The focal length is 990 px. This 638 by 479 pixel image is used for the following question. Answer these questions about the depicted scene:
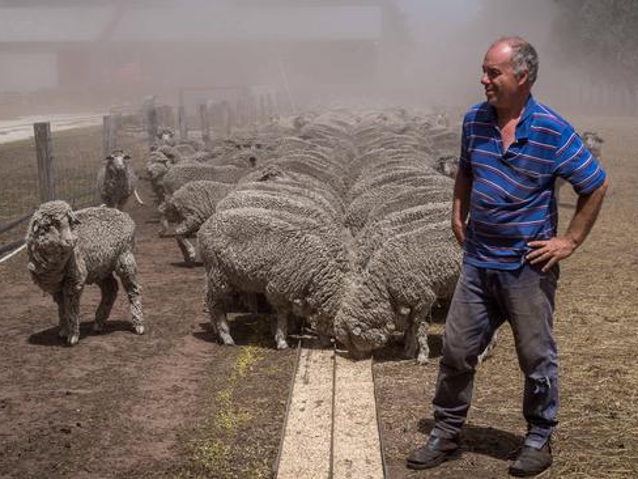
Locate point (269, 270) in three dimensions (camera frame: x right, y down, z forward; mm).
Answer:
(-432, 271, 8730)

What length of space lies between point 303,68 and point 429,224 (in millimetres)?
68140

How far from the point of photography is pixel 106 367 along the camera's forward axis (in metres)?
8.28

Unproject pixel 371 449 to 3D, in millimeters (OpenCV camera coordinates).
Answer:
(341, 1352, 6376)

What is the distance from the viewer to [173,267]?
1301cm

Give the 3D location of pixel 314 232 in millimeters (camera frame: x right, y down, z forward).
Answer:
(-41, -65, 8962)

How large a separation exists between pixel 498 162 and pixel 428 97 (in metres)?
72.8

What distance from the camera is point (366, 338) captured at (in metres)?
8.32

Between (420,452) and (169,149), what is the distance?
12.4 m

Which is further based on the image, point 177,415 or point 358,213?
point 358,213

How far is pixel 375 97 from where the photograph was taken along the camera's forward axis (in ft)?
224

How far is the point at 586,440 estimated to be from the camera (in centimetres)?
632

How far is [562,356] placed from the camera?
8.30 meters

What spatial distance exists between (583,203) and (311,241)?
12.0 ft

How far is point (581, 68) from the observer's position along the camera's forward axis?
77.9m

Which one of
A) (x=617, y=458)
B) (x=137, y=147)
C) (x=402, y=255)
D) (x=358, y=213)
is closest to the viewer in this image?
(x=617, y=458)

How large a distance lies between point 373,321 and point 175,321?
2.58m

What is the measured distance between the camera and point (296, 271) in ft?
28.4

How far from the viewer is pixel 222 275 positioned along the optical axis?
8.96 m

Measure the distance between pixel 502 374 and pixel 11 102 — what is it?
58267 mm

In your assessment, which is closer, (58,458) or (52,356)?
(58,458)

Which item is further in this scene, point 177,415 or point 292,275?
point 292,275

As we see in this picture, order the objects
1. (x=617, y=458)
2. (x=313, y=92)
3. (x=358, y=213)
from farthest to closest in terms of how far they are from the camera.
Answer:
(x=313, y=92)
(x=358, y=213)
(x=617, y=458)
